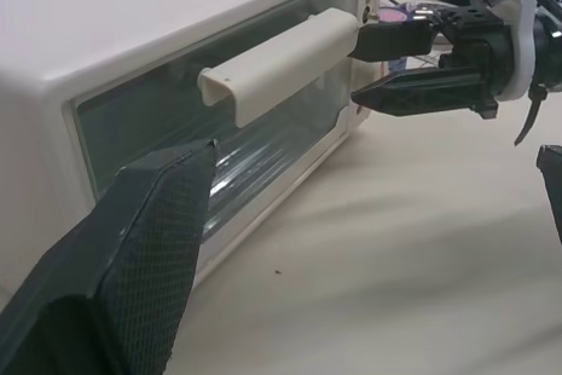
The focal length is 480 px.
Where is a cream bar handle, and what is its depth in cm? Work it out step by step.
Location: (272, 70)
Endpoints: (270, 39), (296, 93)
Size in pixels = sqrt((296 - 270)^2 + (93 - 39)^2) = 60 px
True size ≈ 3.2 cm
Distance from the camera = focal length * true size / size in pixels = 480 * 3.2 / 60 = 25.6 cm
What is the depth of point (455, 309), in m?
0.303
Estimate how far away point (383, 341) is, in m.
0.282
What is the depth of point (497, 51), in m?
0.283
